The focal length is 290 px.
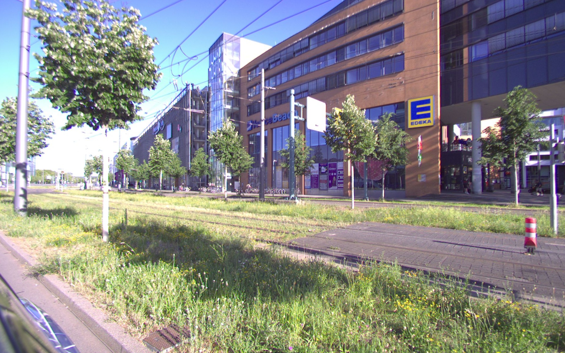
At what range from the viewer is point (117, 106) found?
20.7 ft

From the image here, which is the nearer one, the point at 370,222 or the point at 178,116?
the point at 370,222

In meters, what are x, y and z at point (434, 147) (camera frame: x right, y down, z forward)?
(15.94, -2.74, 29.96)

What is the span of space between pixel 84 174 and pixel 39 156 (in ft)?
154

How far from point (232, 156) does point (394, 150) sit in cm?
1406

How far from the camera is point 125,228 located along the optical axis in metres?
9.07

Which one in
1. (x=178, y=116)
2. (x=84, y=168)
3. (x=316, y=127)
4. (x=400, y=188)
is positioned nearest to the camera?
(x=316, y=127)

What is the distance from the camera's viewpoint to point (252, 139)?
5556cm

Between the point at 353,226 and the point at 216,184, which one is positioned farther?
the point at 216,184

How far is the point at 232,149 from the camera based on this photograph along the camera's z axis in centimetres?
2288

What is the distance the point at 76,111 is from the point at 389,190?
105 ft

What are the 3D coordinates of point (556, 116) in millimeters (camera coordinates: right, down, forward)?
(72706, -14840, 76556)

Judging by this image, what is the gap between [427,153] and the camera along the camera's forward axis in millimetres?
30387

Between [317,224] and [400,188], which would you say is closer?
[317,224]

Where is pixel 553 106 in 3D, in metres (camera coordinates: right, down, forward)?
(30.61, -7.40, 32.57)

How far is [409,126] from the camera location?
31315mm

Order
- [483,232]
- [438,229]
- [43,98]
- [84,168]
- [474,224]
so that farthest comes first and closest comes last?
[84,168], [474,224], [438,229], [483,232], [43,98]

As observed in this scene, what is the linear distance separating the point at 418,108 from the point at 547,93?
11235 mm

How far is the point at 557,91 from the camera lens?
89.6 feet

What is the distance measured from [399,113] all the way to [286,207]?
22209 millimetres

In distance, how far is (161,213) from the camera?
1705cm

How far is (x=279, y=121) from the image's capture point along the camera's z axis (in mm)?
45819

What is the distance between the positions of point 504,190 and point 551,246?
60.0 m
